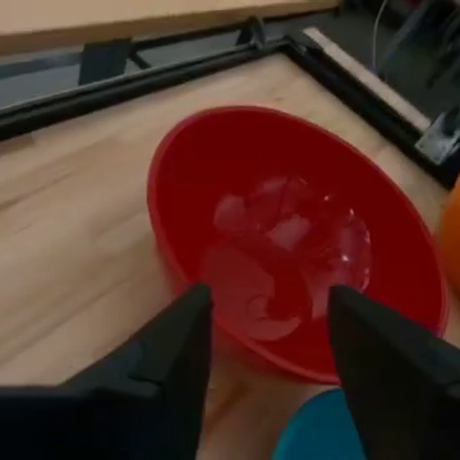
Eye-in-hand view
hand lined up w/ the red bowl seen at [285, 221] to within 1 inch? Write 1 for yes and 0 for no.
0
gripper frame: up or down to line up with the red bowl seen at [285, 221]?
down
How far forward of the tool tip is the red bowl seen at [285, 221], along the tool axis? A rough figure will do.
30 centimeters
